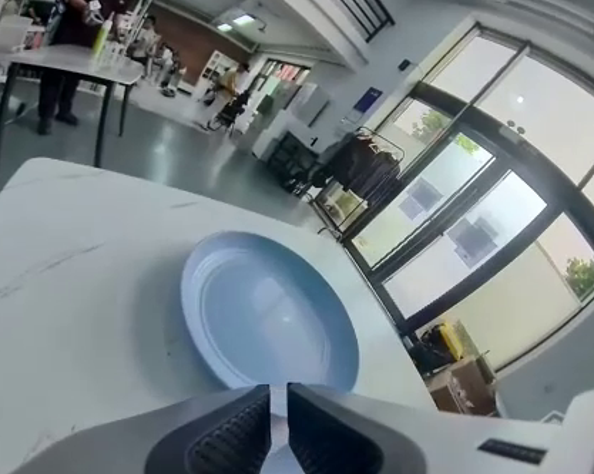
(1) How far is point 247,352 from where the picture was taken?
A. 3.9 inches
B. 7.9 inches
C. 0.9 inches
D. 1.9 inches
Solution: B. 7.9 inches
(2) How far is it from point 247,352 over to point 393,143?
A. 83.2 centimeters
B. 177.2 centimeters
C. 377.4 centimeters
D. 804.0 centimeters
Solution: C. 377.4 centimeters
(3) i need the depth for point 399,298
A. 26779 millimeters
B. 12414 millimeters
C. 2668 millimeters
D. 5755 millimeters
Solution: C. 2668 millimeters
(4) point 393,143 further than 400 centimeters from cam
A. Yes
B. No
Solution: B. No
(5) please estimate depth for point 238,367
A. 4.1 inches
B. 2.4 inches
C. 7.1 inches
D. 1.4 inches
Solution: C. 7.1 inches
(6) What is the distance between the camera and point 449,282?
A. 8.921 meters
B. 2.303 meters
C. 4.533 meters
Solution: B. 2.303 meters
